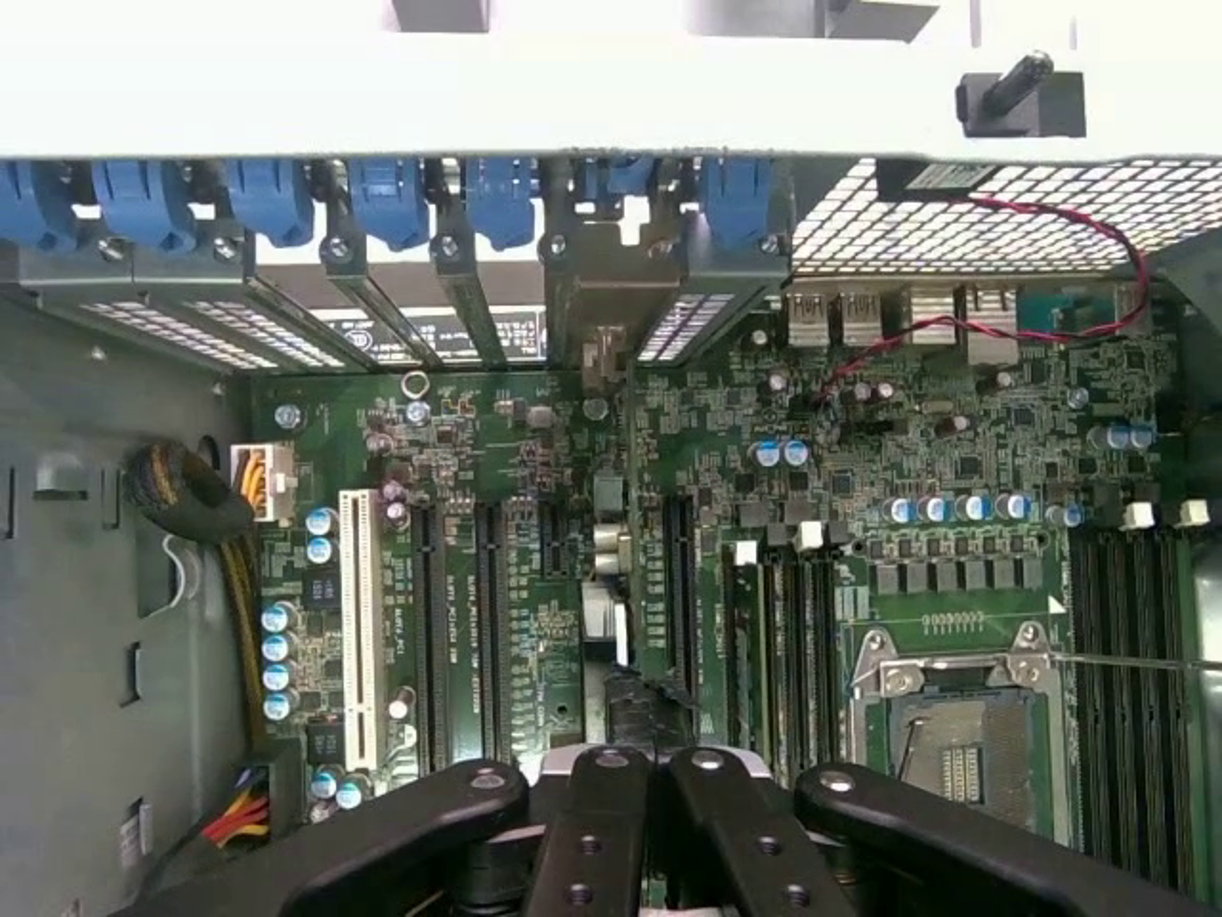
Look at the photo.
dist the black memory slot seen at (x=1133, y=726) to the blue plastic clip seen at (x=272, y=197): 306 mm
